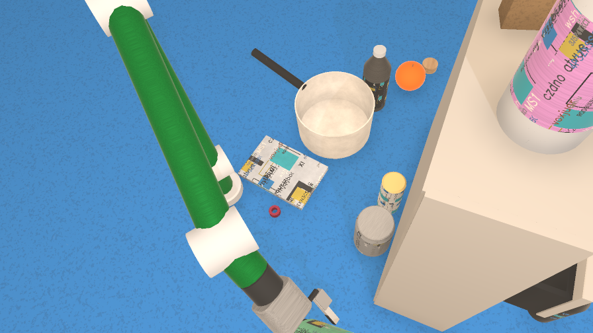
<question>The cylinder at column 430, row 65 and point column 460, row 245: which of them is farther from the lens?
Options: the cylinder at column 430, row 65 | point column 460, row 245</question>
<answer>the cylinder at column 430, row 65</answer>
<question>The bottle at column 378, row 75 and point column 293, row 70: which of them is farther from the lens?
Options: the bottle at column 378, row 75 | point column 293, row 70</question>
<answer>point column 293, row 70</answer>
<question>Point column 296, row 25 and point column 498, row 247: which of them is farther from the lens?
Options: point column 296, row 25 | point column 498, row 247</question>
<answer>point column 296, row 25</answer>
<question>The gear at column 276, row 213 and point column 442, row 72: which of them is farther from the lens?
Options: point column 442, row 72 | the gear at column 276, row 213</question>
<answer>point column 442, row 72</answer>
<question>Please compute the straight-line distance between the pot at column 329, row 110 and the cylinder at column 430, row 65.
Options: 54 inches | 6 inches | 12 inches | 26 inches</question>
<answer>12 inches</answer>
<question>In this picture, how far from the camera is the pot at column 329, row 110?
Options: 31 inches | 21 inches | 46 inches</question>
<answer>46 inches</answer>
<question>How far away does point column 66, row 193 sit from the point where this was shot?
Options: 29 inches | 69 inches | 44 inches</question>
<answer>44 inches</answer>
